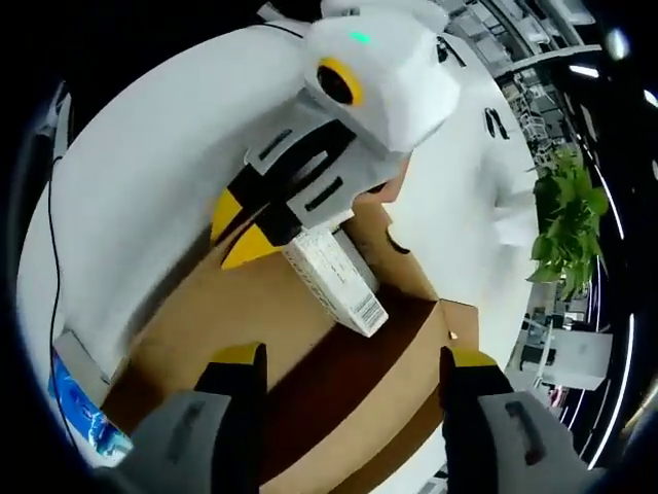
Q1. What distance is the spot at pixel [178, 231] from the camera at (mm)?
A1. 161

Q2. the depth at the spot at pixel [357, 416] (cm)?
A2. 14.8

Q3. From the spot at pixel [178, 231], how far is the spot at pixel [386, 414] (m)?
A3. 0.275

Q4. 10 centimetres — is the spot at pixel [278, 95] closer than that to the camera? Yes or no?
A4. no

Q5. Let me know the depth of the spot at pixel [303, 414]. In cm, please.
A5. 16.0

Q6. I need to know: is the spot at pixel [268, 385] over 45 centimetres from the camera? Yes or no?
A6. no

